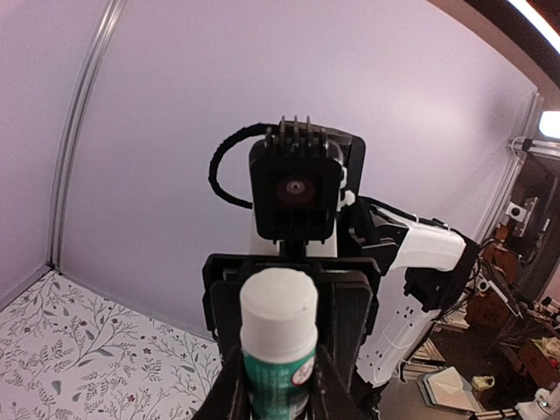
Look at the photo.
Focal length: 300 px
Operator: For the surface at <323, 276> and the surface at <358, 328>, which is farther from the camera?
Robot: surface at <323, 276>
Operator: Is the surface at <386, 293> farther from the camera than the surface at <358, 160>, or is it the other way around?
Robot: surface at <386, 293>
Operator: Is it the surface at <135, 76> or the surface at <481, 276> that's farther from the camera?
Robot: surface at <481, 276>
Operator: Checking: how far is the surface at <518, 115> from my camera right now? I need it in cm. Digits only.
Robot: 58.6
